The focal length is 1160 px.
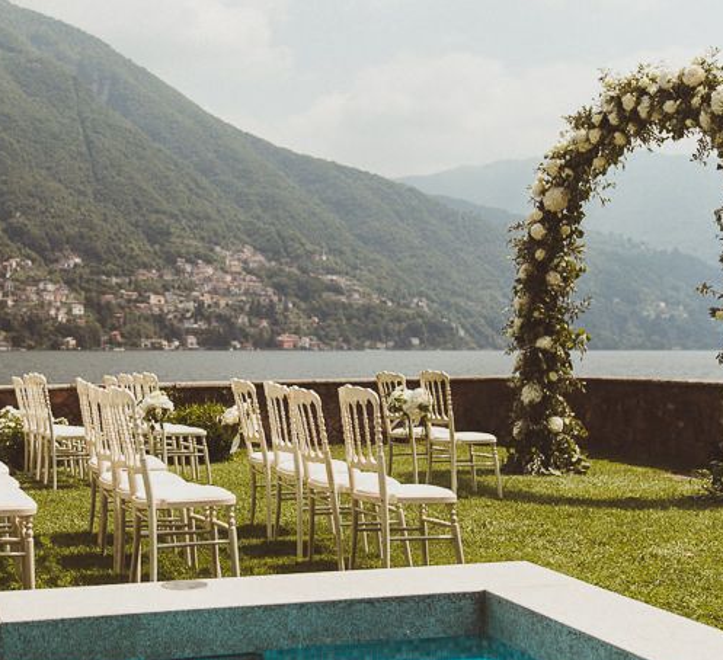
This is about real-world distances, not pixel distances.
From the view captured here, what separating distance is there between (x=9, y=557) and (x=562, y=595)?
12.1ft

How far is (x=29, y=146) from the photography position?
67.6 metres

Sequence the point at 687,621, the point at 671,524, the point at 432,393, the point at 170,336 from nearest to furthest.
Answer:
1. the point at 687,621
2. the point at 671,524
3. the point at 432,393
4. the point at 170,336

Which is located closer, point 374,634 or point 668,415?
point 374,634

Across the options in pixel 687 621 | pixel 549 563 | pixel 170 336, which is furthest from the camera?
pixel 170 336

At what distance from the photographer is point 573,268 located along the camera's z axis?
36.3ft

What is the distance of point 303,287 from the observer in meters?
74.6

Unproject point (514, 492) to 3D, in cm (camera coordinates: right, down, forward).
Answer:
(125, 132, 952)

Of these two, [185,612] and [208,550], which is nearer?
[185,612]

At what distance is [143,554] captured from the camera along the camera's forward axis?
6.55 metres

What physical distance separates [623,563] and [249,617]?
3028 millimetres

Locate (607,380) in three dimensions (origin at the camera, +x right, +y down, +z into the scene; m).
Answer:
(2.81, 0.57, 13.25)

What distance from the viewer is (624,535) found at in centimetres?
731

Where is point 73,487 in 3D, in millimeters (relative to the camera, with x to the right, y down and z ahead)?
(-2405, 1315, 9802)

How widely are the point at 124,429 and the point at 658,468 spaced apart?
7387mm

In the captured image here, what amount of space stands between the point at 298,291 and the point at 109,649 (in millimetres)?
70291

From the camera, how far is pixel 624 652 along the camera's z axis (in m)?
3.46

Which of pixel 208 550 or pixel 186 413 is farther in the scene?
pixel 186 413

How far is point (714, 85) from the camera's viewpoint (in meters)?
9.35

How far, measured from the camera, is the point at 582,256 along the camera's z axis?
37.7 ft

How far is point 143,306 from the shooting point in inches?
2544

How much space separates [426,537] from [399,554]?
90 centimetres

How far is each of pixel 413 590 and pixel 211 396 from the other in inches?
372
